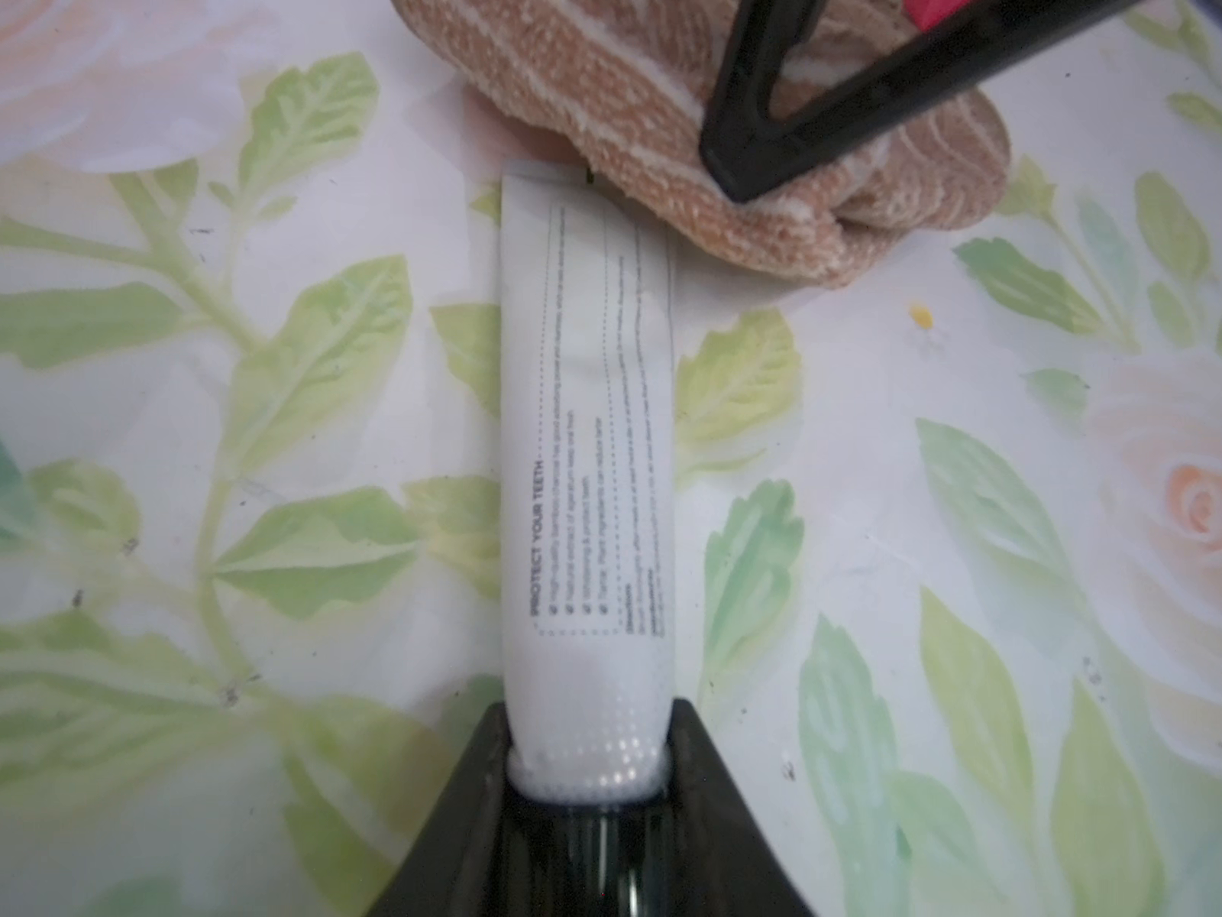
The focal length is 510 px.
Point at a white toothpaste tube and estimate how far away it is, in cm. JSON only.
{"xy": [586, 253], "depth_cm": 13.0}
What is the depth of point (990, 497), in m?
0.14
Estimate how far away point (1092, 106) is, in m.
0.21
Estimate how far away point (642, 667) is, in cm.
8.8
